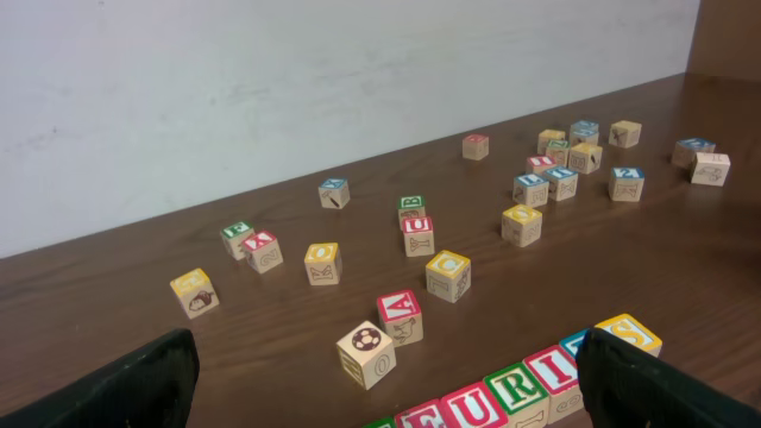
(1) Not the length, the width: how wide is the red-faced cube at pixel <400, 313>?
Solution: 3.2 centimetres.
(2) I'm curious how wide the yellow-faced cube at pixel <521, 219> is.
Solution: 3.7 centimetres.
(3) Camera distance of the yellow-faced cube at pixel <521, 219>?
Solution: 38.9 centimetres.
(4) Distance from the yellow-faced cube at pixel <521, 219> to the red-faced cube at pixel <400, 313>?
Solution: 17.1 centimetres.
